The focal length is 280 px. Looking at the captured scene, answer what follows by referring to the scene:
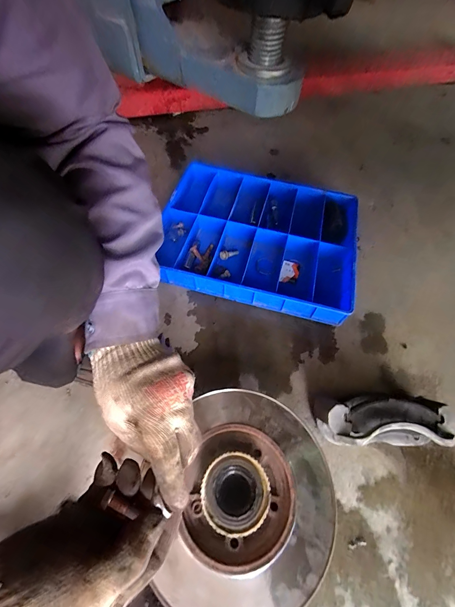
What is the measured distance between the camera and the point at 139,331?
0.286 metres

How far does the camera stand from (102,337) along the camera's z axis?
0.911ft

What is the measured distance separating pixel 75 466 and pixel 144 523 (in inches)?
11.61

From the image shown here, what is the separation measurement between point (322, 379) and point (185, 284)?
1.088ft

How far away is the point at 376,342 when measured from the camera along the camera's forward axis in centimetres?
56.8

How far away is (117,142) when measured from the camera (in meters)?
0.285

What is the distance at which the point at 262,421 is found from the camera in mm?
409

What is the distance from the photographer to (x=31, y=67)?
20.0 cm

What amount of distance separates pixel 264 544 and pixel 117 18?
641 mm

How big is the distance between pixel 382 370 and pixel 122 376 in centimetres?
49.4

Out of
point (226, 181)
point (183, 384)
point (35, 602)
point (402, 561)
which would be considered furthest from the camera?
point (226, 181)

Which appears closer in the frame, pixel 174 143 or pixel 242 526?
pixel 242 526

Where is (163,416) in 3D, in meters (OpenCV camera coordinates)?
(-0.056, 0.097, 0.249)

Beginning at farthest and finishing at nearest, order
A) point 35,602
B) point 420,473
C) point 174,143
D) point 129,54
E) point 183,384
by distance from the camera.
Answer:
1. point 174,143
2. point 420,473
3. point 129,54
4. point 183,384
5. point 35,602

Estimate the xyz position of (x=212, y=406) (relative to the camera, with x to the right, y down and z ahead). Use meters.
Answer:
(-0.022, 0.150, 0.417)

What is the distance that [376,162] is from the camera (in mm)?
862

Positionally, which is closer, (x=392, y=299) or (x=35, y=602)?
(x=35, y=602)

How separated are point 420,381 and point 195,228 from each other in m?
0.573

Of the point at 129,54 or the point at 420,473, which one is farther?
the point at 420,473

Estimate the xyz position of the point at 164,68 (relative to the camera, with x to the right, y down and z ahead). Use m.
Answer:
(-0.074, -0.277, 0.321)

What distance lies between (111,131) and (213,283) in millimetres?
333

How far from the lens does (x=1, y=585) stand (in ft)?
0.612

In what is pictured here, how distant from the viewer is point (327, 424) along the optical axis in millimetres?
426
